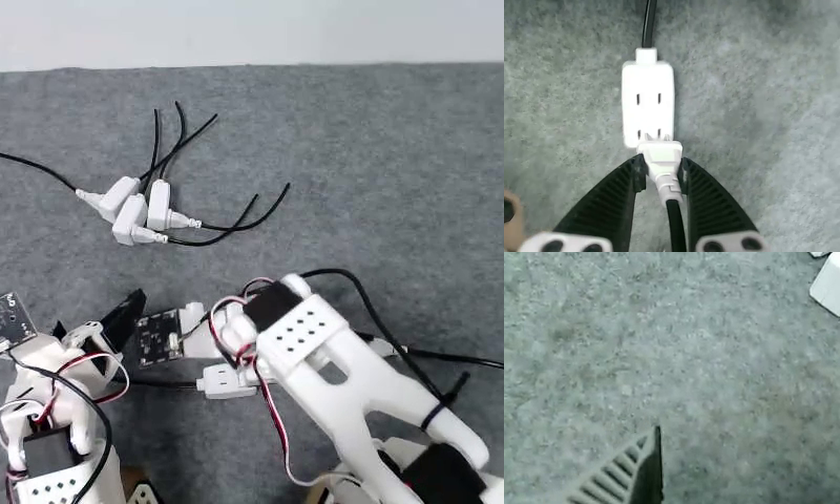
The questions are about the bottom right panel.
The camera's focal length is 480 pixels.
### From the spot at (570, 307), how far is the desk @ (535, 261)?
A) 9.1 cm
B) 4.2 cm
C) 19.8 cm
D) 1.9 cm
D

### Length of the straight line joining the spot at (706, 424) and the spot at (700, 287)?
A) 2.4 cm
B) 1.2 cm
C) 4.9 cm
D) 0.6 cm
C

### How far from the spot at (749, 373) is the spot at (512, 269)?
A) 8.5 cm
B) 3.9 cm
A

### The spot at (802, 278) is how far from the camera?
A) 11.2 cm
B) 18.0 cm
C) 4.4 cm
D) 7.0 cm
B

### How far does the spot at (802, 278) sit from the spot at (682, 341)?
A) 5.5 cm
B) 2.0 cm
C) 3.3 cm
A

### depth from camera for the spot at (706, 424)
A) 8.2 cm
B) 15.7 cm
B

